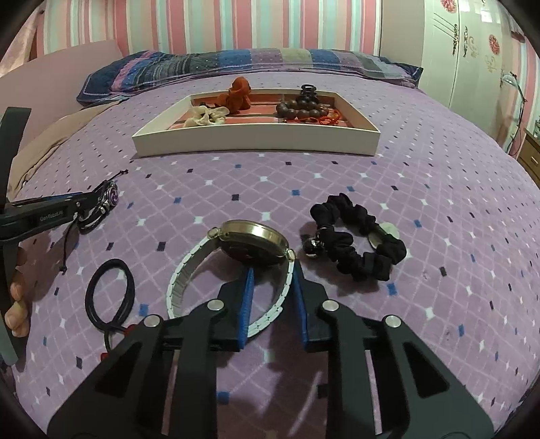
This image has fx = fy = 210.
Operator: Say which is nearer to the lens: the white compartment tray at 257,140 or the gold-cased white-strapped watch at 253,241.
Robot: The gold-cased white-strapped watch.
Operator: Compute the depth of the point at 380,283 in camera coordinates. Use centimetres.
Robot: Approx. 11.8 cm.
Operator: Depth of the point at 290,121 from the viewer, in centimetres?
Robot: Approx. 31.7 cm.
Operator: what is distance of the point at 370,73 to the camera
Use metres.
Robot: Approx. 0.930 m.
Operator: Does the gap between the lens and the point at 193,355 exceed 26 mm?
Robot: Yes.
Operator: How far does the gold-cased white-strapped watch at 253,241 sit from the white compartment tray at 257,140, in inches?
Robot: Approx. 6.4 in.
